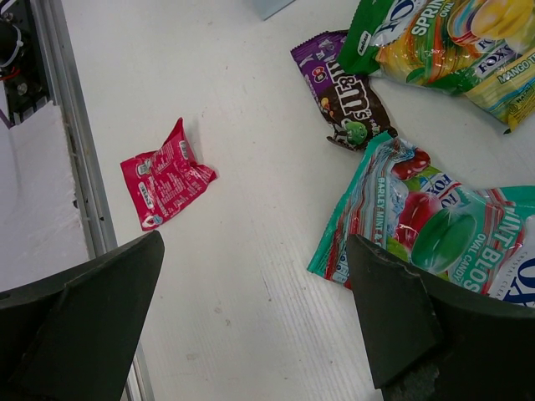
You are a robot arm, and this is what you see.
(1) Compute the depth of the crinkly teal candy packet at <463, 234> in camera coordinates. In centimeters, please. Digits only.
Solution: 22
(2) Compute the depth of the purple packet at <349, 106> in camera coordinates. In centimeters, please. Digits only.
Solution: 28
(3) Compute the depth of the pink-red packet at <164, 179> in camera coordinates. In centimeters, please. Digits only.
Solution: 35
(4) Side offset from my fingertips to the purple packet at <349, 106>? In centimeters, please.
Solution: right by 7
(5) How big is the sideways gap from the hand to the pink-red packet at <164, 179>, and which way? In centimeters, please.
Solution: left by 11
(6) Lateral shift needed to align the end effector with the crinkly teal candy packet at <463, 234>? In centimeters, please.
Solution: right by 14
